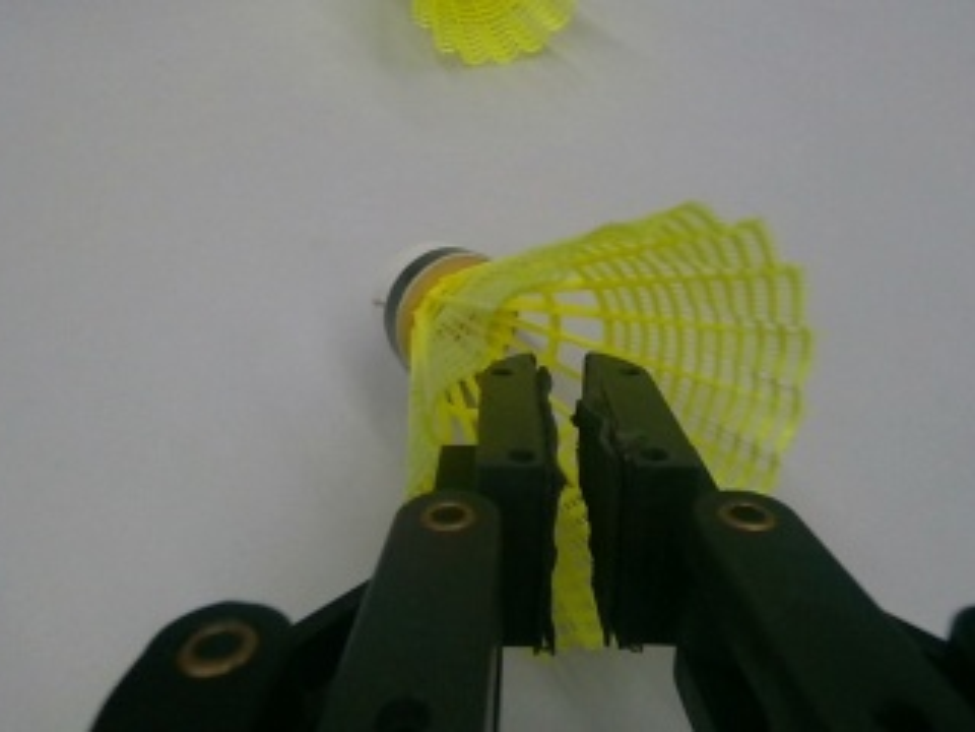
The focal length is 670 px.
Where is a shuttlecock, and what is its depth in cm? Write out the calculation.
Pixel: (489, 32)
Edge pixels: (431, 32), (556, 32)
Size in pixels = 556 - 431 = 125 px
Physical size ≈ 4.2 cm
Depth = focal length · physical size / size in pixels = 670 · 4.2 / 125 = 22.5 cm
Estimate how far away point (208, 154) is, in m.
0.18
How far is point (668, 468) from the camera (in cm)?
7.3
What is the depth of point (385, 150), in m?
0.18
